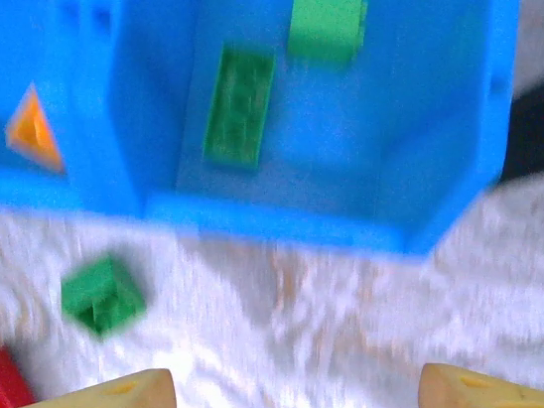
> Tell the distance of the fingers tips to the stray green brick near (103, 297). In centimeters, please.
16.1 centimeters.
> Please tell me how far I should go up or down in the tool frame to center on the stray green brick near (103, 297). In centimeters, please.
Down: 4.9 centimeters.
